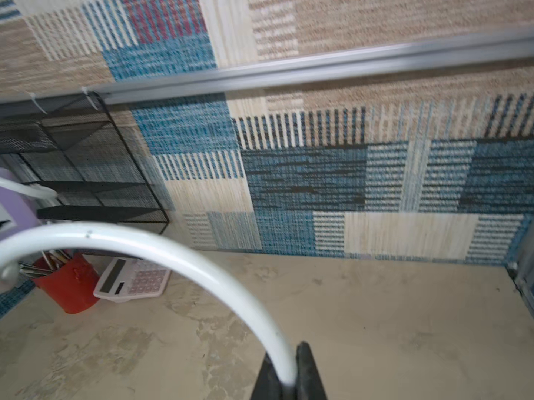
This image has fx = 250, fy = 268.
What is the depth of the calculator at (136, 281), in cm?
61.9
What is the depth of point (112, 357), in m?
0.479
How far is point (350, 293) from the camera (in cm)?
51.3
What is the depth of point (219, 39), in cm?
40.3
